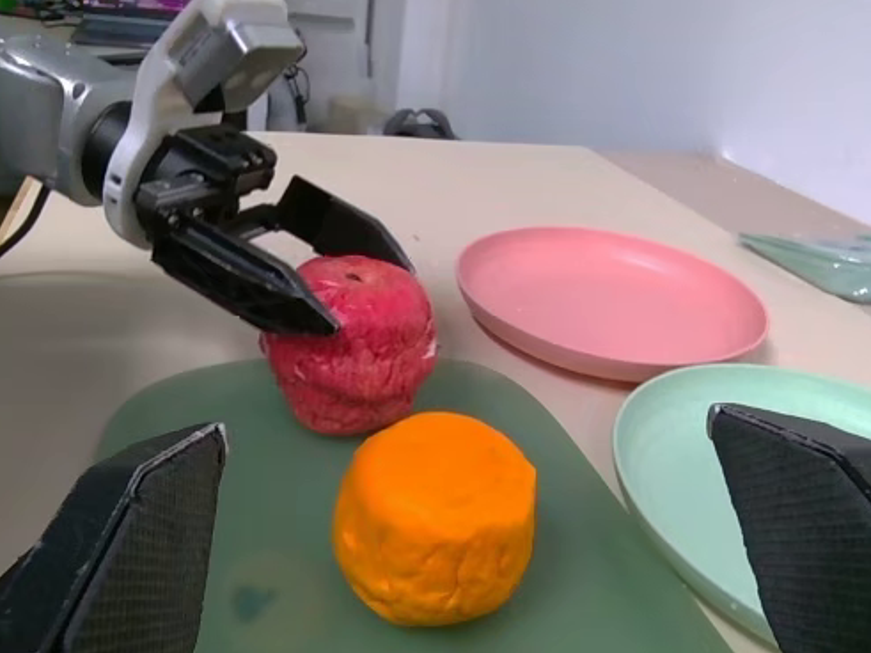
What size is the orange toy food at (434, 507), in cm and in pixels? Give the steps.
Physical size ≈ 7.0 cm
Edge pixels: (427, 625), (440, 413)
Apparent size = √((440 - 427)² + (625 - 413)²) = 212 px
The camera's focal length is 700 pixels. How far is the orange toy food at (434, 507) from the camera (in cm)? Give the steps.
Distance = focal length × physical size / apparent size = 700 × 7.0 / 212 = 23.1 cm
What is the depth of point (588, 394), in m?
0.374
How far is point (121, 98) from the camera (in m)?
0.297
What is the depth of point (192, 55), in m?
0.258
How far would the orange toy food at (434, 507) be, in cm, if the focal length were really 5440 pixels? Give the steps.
Distance = focal length × physical size / apparent size = 5440 × 7.0 / 212 = 179.6 cm
